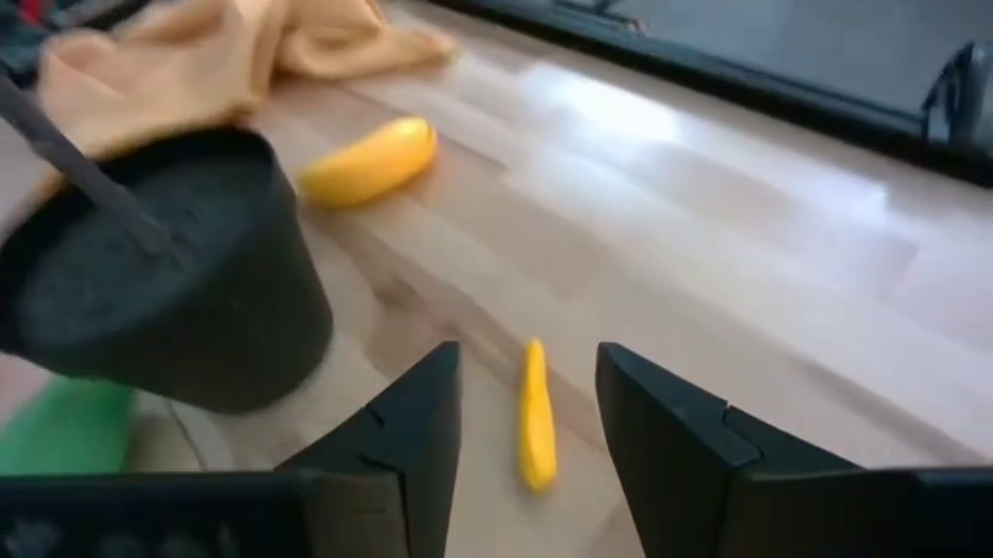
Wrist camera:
Under 0.3 metres from my fingertips to the black plant pot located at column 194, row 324? (yes/no)
Yes

